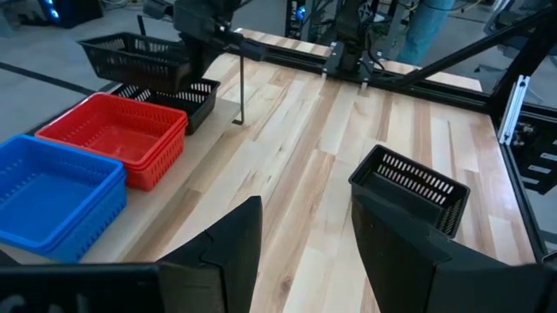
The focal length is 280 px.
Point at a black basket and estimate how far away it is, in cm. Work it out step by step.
Position in the image: (389, 177)
Edge pixels: (401, 207), (420, 164)
Apparent size = √((420 - 401)² + (207 - 164)²) = 47 px
Real size ≈ 7.9 cm
Distance from the camera = focal length × real size / apparent size = 280 × 7.9 / 47 = 47.1 cm
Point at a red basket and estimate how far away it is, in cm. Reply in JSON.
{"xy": [128, 129], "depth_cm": 46.0}
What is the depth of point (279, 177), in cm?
49.0
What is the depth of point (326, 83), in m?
0.736
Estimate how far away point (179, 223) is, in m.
0.410
